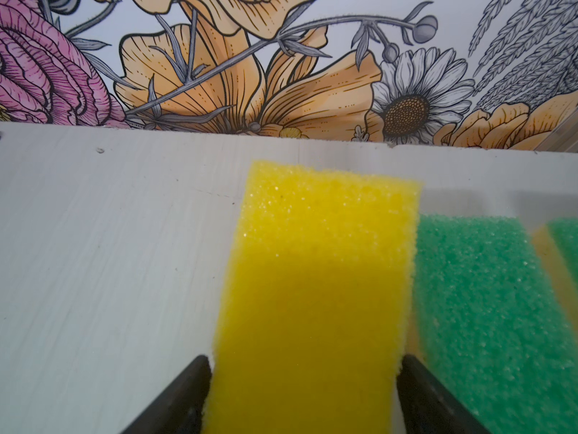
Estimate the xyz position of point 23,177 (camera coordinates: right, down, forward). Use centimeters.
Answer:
(-17.0, -2.4, 16.9)

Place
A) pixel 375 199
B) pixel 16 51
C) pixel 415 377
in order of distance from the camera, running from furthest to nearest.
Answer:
pixel 16 51 > pixel 375 199 > pixel 415 377

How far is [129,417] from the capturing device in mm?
103

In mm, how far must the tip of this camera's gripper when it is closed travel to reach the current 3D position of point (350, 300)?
29

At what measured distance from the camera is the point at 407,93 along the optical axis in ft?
0.855

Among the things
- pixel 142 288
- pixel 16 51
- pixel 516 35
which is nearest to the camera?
pixel 142 288

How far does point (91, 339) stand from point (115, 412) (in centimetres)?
3.3

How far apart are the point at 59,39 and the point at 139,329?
10.67 inches

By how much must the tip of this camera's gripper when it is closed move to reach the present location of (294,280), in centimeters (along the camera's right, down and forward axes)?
(-0.5, -3.1, 0.3)

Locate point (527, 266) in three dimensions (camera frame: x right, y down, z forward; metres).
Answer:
(0.116, 0.022, 0.110)

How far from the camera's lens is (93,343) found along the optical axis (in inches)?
4.64

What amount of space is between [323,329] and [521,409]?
0.258 feet

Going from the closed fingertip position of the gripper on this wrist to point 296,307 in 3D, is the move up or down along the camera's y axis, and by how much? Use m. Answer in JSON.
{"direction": "up", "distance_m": 0.022}

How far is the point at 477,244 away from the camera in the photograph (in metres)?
0.118

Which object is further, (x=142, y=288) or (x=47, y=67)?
(x=47, y=67)

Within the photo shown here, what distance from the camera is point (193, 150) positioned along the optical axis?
0.178 m

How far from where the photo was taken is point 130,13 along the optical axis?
8.78 inches

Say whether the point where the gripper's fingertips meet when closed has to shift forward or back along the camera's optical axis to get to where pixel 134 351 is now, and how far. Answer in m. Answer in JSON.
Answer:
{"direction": "forward", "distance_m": 0.023}

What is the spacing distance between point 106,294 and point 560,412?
0.663ft

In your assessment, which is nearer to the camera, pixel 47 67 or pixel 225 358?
pixel 225 358

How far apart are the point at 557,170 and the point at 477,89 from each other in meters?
0.129

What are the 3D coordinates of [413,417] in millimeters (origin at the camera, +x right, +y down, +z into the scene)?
(42, 63, 77)

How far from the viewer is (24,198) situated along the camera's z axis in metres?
0.161

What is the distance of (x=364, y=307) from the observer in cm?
9.2

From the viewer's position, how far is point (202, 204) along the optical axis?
0.510 ft

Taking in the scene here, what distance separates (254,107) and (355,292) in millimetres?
240

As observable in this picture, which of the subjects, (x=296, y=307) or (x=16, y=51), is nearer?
(x=296, y=307)
